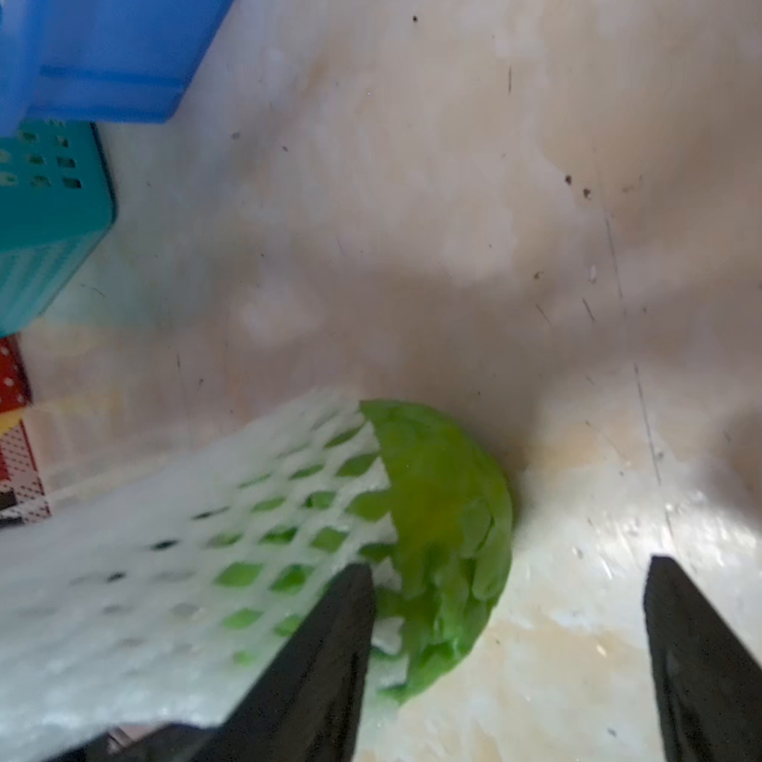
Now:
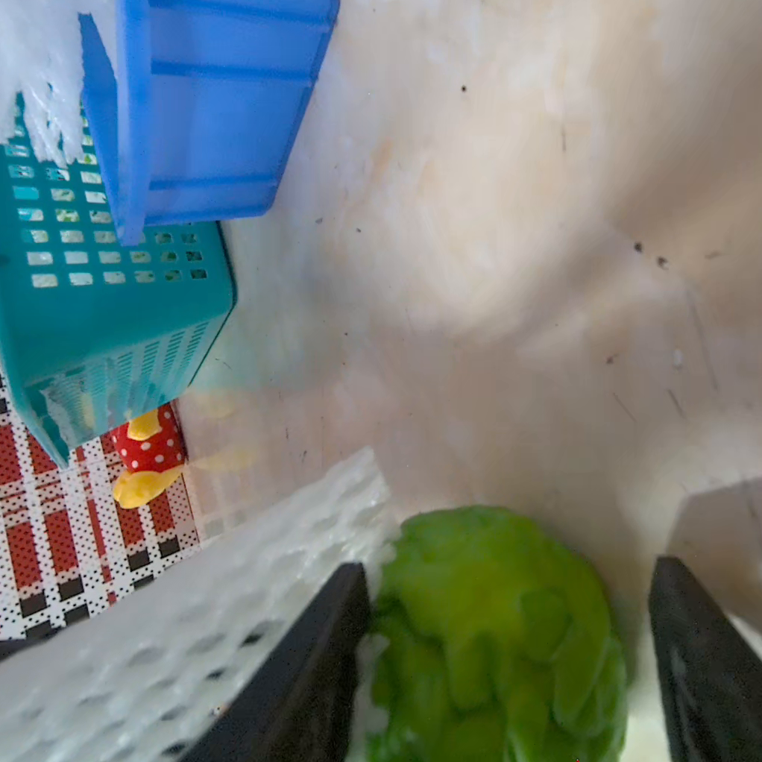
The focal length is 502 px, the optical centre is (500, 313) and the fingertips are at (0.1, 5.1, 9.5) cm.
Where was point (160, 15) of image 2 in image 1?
out of view
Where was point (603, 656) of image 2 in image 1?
[507, 540]
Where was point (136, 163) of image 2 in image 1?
[29, 41]
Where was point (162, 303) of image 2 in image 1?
[26, 211]
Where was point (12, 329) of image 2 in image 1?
out of view
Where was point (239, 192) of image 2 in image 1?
[140, 94]
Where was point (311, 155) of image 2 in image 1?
[229, 64]
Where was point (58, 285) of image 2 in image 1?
out of view
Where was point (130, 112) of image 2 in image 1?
out of view
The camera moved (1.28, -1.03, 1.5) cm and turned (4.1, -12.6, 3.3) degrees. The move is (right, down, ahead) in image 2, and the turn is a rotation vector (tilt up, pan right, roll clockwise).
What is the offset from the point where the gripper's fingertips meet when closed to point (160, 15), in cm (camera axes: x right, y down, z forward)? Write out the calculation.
In image 1: out of view, so can't triangulate
Depth by eye ≈ 13.4 cm
Right of the camera ≈ -9.1 cm
Down from the camera ≈ -7.4 cm
Offset = (right, down, depth) - fingertips = (-9.1, -7.4, 13.4) - (0.1, 5.1, 9.5) = (-9.2, -12.5, 3.9) cm
Would the fingertips close on that exact spot? no
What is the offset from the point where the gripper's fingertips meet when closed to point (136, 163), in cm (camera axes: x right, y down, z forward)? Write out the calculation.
In image 1: (29, 41)
Lens distortion: small
With the camera's turn undone = (29, 41) rotated by (-4.1, 12.6, -3.3) degrees = (203, 142)
Shift in x = 203 - 136 = 67 px
Pixels from centre = 203 - 500 = -297 px
Depth = (focal length · move right - pixels from centre · move ahead) / shift = (502 · 1.28 - (-297) · 1.5) / 67 = (642.56 - (-445.5)) / 67 = 1088.06 / 67 = 16.2 cm
Right of the camera ≈ -11.8 cm
Down from the camera ≈ -4.5 cm
Offset = (right, down, depth) - fingertips = (-11.8, -4.5, 16.2) - (0.1, 5.1, 9.5) = (-11.9, -9.6, 6.7) cm
Would the fingertips close on that exact spot? no
